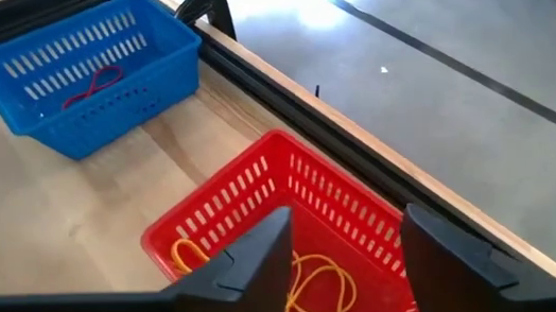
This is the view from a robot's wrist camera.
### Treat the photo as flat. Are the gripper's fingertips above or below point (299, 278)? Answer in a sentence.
The gripper's fingertips appear above point (299, 278) in the photo.

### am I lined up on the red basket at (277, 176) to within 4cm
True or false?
False.

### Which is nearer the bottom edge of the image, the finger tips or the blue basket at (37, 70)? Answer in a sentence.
The finger tips are closer to the bottom edge than the blue basket at (37, 70).

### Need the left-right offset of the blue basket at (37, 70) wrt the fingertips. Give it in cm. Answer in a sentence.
The lateral move that lines the hand up with the blue basket at (37, 70) is 26.6cm left.

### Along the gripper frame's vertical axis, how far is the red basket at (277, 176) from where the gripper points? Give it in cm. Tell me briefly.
Go 4.6cm down.

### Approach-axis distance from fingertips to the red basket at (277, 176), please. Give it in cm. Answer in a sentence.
The forward distance from the fingertips along the gripper's pointing direction to the red basket at (277, 176) is 14.6cm.

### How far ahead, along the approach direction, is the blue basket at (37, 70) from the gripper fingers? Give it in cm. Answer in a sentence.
Measured along the approach axis, the fingertips are short of the blue basket at (37, 70) by 22.2cm.

